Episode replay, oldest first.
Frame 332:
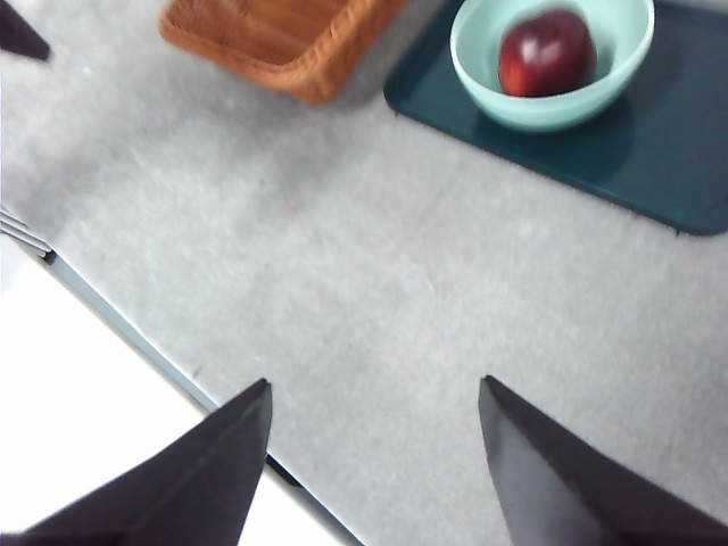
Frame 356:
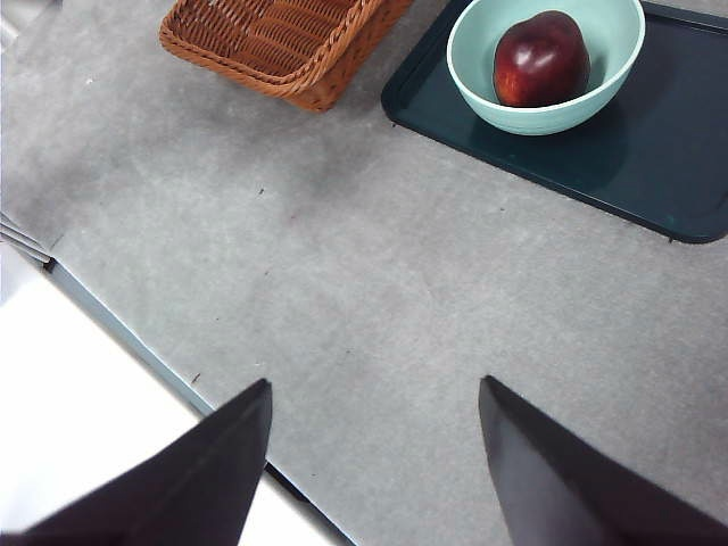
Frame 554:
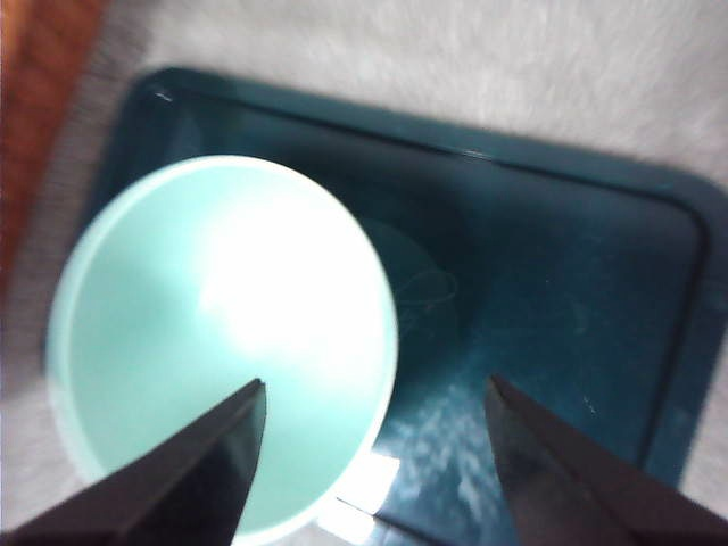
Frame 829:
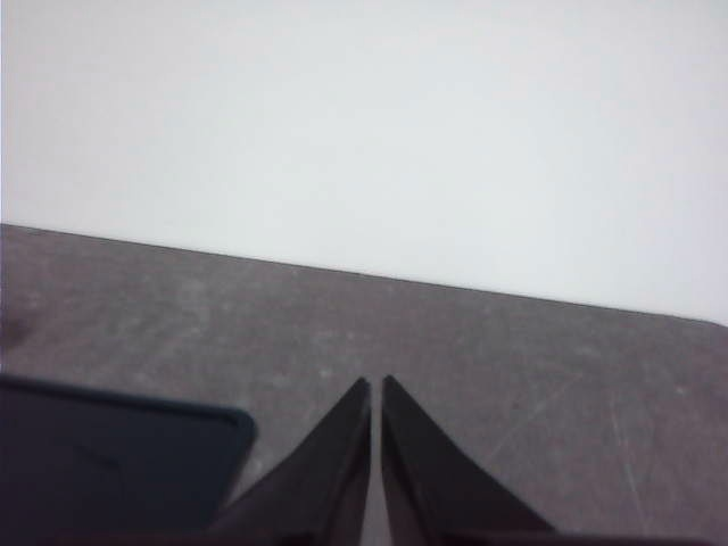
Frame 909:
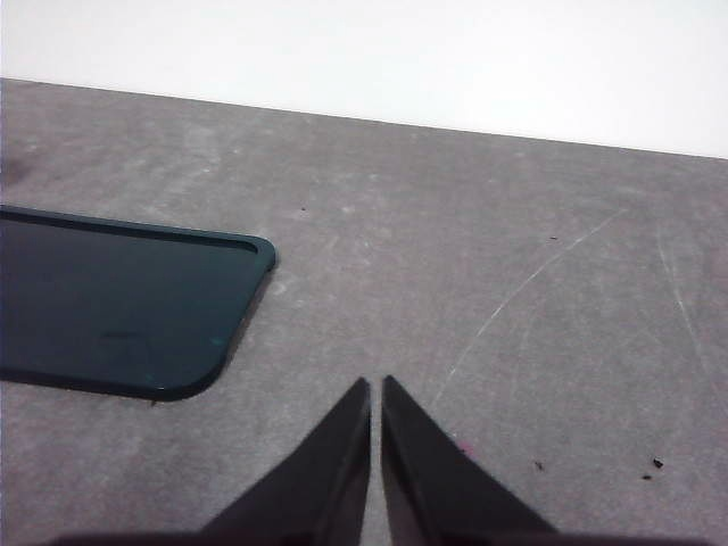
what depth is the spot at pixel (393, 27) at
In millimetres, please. 624
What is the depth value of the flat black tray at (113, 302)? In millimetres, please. 324
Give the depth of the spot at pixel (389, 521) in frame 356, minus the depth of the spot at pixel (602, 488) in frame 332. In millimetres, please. 221
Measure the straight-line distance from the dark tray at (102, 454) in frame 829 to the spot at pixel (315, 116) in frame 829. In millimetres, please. 462
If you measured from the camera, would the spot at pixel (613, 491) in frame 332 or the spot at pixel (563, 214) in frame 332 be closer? spot at pixel (613, 491) in frame 332
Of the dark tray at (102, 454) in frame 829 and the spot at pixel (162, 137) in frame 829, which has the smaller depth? dark tray at (102, 454) in frame 829
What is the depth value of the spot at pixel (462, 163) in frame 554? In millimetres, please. 201
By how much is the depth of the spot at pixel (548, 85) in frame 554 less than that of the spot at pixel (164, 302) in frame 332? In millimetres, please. 208
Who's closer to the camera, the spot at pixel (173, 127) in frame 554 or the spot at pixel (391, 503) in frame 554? spot at pixel (391, 503) in frame 554
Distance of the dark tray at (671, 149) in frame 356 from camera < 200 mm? no
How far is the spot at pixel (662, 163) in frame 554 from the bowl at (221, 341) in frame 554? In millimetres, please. 184
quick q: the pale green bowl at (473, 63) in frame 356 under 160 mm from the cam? no
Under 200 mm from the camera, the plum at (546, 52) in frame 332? no
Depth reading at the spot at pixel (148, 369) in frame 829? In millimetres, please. 478
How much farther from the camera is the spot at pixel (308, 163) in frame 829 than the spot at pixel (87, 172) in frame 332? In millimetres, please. 196
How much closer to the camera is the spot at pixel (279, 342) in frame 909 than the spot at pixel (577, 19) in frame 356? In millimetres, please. 52
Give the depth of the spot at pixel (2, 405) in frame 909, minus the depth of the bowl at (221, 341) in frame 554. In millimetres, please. 36
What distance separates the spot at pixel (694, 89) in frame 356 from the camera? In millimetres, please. 342
